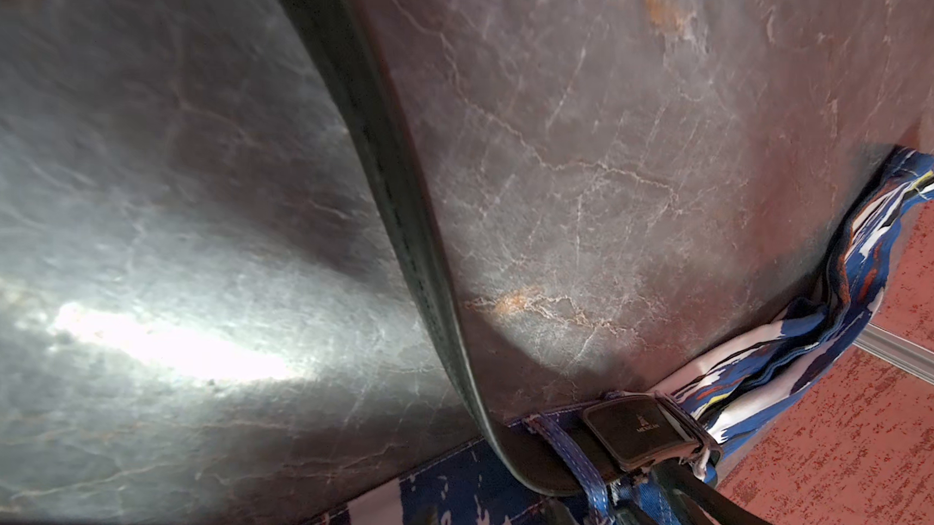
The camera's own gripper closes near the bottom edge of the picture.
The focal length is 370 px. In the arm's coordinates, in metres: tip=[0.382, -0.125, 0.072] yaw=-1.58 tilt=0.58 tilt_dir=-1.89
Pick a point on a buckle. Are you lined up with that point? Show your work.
Buckle: at (641, 425)
Spot straight below the gripper: (406, 377)
Gap right in the picture ≈ 0.121 m
Gap up in the picture ≈ -0.076 m
Picture right, in the arm's axes = (cos(yaw), sin(yaw)) = (cos(-1.58), sin(-1.58)) = (-0.009, -1.000)
Picture up, in the arm's axes = (-sin(yaw), cos(yaw)) = (1.000, -0.009)
Move = gap right × picture right + gap up × picture up = 0.121 × (-0.009, -1.000) + (-0.076) × (1.000, -0.009) = (-0.077, -0.120) m
Goal = tip + move = (0.382, -0.125) + (-0.077, -0.120) = (0.305, -0.245) m
Distance to move = √((-0.077)² + (-0.120)²) = 0.143 m
Lined up (within 0.02 m)? 0.143 ≥ 0.02, so no
